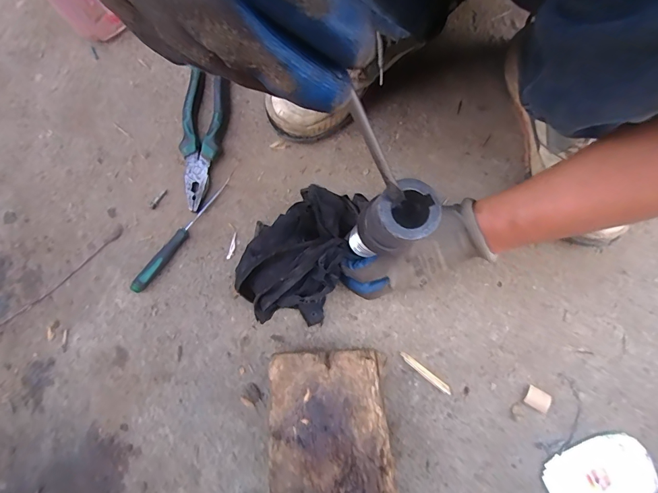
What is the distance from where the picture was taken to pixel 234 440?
0.40 metres

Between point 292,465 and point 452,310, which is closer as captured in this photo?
point 292,465

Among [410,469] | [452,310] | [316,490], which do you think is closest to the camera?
[316,490]

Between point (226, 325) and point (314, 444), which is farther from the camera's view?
point (226, 325)

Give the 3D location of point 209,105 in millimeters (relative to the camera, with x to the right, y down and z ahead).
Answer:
(-158, -185, 497)

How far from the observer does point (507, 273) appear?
1.517ft

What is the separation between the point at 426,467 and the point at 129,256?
15.96 inches

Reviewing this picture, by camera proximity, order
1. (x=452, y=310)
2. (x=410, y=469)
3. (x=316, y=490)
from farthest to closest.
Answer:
(x=452, y=310) > (x=410, y=469) > (x=316, y=490)

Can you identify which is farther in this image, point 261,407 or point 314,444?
point 261,407

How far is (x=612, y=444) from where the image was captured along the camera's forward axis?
1.340ft

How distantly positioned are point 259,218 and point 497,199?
26.4 cm

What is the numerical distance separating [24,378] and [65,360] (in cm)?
4.5

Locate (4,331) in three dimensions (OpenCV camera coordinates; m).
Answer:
(-0.376, 0.098, 0.431)

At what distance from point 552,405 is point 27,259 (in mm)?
626

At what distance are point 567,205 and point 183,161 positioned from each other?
1.385 ft

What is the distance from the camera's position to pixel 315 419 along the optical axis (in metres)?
0.36

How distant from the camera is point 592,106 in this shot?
0.767ft

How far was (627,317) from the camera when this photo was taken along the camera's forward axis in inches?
17.80

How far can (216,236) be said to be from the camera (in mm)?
461

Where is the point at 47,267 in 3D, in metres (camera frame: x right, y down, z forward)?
(-0.337, 0.025, 0.447)

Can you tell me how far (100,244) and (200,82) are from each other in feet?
0.78

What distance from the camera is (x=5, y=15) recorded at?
50.9 centimetres

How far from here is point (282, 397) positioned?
0.36 m
